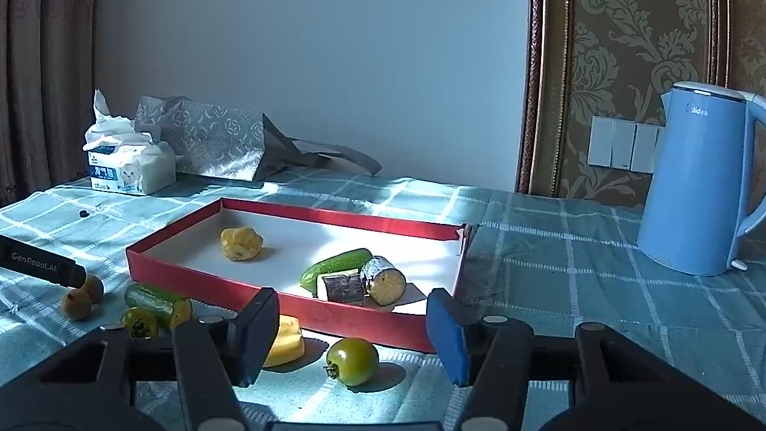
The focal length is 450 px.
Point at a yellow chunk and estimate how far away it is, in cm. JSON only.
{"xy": [242, 244], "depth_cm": 45.8}
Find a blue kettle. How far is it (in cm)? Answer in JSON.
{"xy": [695, 220], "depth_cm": 42.6}
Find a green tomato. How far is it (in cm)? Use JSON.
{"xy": [352, 358], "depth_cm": 28.2}
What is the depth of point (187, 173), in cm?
74.7
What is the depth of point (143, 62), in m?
1.15
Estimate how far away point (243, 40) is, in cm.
101.9
